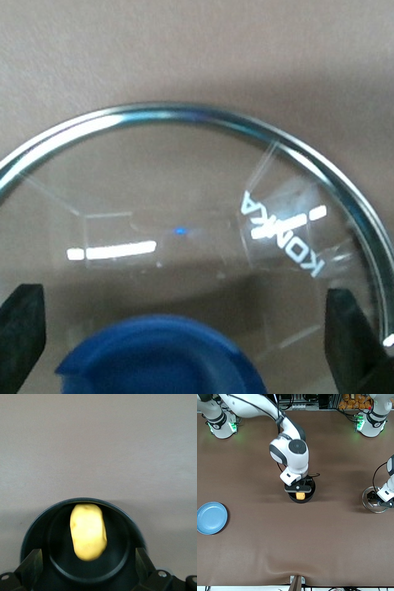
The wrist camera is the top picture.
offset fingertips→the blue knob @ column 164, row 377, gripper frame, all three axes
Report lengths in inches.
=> 0.2 inches left, then 0.2 inches down, then 1.2 inches back.
